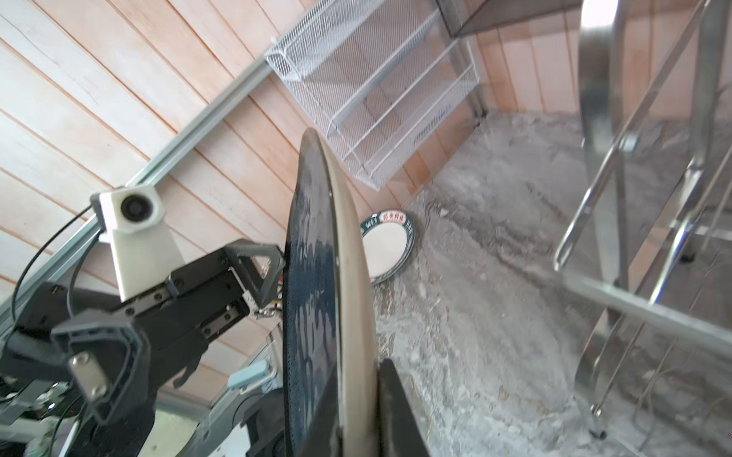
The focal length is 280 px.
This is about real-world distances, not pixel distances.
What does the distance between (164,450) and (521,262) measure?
845mm

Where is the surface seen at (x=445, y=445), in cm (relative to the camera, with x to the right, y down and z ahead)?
(10.5, 27.0, 38.9)

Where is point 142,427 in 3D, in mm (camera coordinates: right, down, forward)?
(-215, 180, 274)

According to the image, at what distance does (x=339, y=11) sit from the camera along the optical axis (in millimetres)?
463

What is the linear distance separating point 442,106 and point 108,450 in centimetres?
69.0

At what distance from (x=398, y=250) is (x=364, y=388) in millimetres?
560

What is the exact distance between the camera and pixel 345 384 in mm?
73

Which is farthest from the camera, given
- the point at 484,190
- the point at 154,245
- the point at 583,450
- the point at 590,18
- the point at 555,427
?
the point at 484,190

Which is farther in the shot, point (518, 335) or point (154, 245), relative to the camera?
point (518, 335)

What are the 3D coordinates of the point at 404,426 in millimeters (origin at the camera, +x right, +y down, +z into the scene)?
(9, 43, 68)

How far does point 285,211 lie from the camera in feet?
2.106

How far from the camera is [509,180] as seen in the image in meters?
0.579

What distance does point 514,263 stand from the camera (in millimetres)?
474

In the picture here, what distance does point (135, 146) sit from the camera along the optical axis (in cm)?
47.2

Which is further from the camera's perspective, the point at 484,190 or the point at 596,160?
the point at 484,190

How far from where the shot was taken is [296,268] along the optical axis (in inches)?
7.39

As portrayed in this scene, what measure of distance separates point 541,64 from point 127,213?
732 millimetres

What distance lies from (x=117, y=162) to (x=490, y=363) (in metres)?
0.671

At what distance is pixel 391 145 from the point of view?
593mm

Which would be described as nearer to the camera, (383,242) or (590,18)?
(590,18)

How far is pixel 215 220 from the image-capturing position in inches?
22.70

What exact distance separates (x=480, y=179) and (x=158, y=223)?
58.9 centimetres

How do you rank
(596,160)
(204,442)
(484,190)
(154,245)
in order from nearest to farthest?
(596,160), (154,245), (484,190), (204,442)
